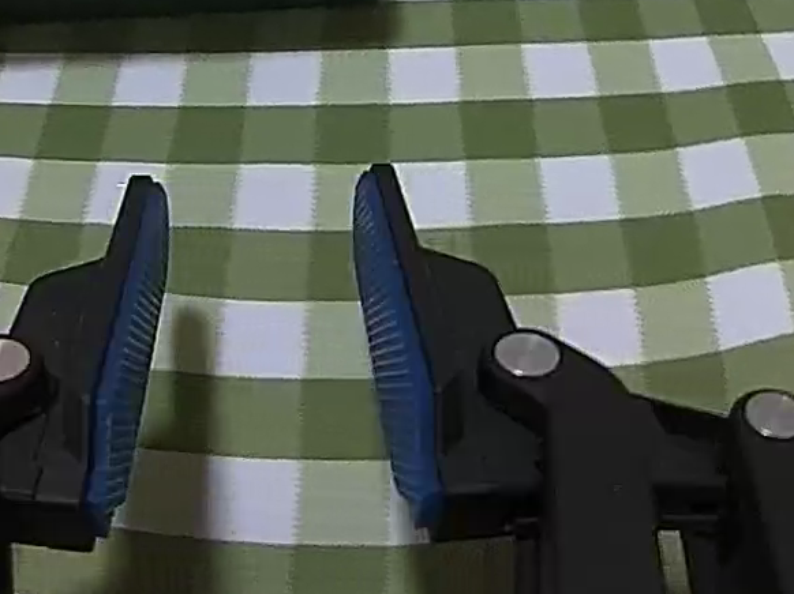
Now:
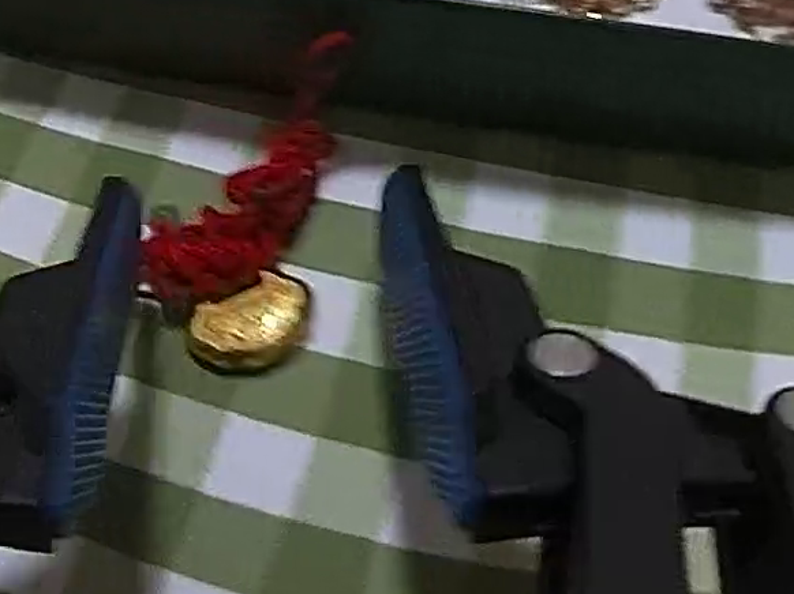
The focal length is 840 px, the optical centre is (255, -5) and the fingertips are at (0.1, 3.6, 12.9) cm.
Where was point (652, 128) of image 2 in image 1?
[14, 0]
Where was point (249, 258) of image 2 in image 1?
out of view
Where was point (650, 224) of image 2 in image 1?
[23, 74]
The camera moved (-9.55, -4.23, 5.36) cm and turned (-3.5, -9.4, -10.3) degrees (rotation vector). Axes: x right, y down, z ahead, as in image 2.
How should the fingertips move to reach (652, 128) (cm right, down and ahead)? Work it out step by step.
Match in image 1: (14, 0)
Lens distortion: too large to triangulate
Depth ≈ 14.1 cm
Right of the camera ≈ 7.3 cm
Down from the camera ≈ 2.5 cm
Offset = (right, down, depth) - fingertips = (7.3, 2.5, 14.1) - (0.1, 3.6, 12.9) = (7.2, -1.1, 1.2) cm
If I closed now, would that point be between the fingertips? no
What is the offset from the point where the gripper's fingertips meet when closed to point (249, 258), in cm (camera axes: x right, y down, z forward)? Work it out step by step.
Match in image 1: out of view, so can't triangulate
Depth ≈ 13.6 cm
Right of the camera = (x - centre x) × depth / focal length = (249 - 255) × 13.6 / 840 = -0.1 cm
Down from the camera = (y - centre y) × depth / focal length = (258 - (-5)) × 13.6 / 840 = 4.3 cm
Offset = (right, down, depth) - fingertips = (-0.1, 4.3, 13.6) - (0.1, 3.6, 12.9) = (-0.2, 0.7, 0.7) cm
If I closed now, would that point be between the fingertips? yes
